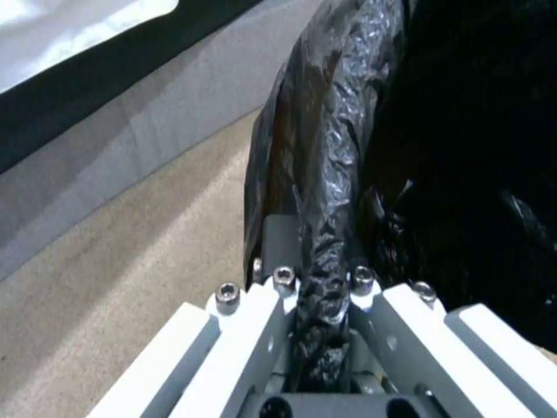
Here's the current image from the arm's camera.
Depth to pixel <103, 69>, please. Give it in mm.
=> That's 338 millimeters.
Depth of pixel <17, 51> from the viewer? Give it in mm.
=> Close to 244 millimeters.
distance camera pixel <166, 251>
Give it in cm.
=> It's roughly 49.3 centimeters from the lens.
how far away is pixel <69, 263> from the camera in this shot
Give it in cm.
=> Around 46.5 centimeters.
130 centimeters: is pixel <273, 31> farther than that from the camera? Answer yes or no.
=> No.
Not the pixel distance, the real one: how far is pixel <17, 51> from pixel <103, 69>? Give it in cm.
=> Estimated: 9.9 centimeters.
